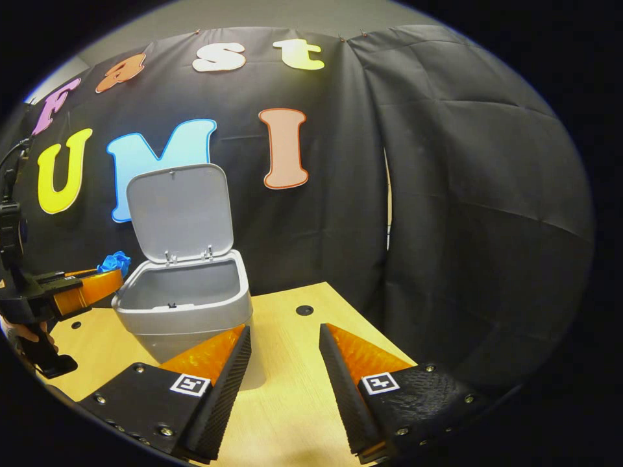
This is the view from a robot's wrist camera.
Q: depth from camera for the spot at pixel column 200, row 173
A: approx. 0.31 m
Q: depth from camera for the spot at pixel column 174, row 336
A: approx. 0.20 m
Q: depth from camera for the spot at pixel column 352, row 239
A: approx. 0.75 m
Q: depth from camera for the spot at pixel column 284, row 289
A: approx. 0.73 m
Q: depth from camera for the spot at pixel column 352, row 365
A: approx. 0.08 m
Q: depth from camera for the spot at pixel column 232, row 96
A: approx. 0.48 m
